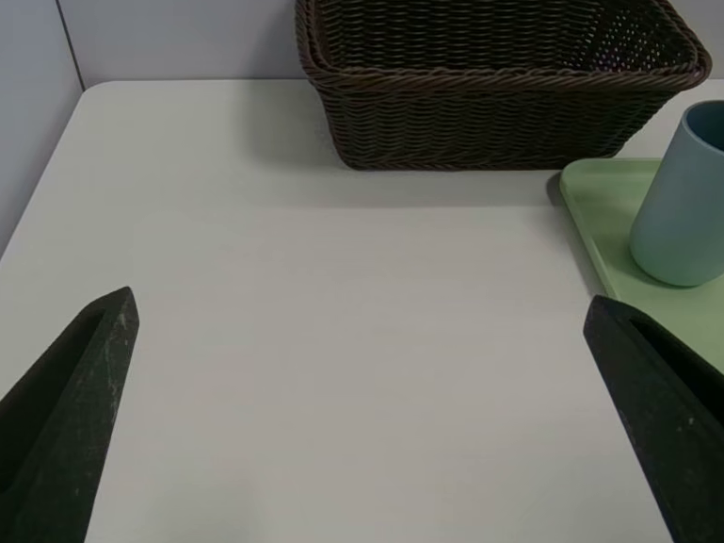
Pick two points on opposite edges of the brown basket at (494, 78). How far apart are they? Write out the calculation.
True size ≈ 27.9 cm
Edge pixels: (307, 76), (707, 76)
Size in the image = 707 - 307 = 400 px
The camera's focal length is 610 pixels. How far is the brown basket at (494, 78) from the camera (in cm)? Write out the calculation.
Distance from the camera = focal length × true size / size in the image = 610 × 27.9 / 400 = 42.5 cm
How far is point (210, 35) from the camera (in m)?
0.590
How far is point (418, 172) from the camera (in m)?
0.512
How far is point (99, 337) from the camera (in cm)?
10.6
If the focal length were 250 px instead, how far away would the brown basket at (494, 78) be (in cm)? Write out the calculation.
Distance from the camera = focal length × true size / size in the image = 250 × 27.9 / 400 = 17.4 cm
